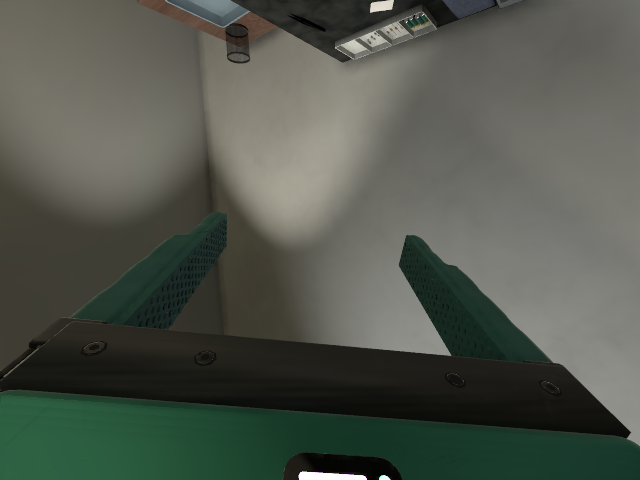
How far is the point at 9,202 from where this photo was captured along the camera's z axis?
0.956m

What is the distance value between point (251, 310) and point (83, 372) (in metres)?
1.426

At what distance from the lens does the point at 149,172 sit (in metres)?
1.272

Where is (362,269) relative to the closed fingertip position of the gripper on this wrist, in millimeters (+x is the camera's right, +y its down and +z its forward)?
(144, 98, 801)

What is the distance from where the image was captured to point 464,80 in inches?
29.44

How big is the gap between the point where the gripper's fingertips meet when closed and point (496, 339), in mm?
125

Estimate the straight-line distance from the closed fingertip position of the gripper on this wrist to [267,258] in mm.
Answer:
1121

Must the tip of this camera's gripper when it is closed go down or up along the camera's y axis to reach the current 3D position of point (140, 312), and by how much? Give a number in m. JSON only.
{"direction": "down", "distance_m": 0.023}

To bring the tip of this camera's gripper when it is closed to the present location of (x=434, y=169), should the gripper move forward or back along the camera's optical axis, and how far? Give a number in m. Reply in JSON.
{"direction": "forward", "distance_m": 0.613}

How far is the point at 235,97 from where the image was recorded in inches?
50.84

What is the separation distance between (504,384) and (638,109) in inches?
31.58

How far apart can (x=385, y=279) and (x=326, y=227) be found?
27.8cm

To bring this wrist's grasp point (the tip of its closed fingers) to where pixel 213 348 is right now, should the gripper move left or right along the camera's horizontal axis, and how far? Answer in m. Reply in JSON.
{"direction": "left", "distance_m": 0.022}

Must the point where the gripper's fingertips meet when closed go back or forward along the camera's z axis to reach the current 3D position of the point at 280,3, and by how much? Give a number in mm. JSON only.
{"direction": "forward", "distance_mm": 439}

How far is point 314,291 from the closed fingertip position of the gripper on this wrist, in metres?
0.970

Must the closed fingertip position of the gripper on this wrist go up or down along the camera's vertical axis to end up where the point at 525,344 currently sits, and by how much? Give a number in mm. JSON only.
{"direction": "down", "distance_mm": 37}

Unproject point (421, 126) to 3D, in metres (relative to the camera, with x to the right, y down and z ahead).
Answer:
(0.277, -0.310, 0.827)

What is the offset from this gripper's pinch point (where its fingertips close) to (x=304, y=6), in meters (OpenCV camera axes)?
(-0.031, -0.510, 0.452)

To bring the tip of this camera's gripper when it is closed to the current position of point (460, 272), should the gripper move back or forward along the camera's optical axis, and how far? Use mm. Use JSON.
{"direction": "back", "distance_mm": 50}

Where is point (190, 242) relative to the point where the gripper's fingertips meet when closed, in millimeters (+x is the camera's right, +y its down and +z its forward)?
(-61, 1, -60)
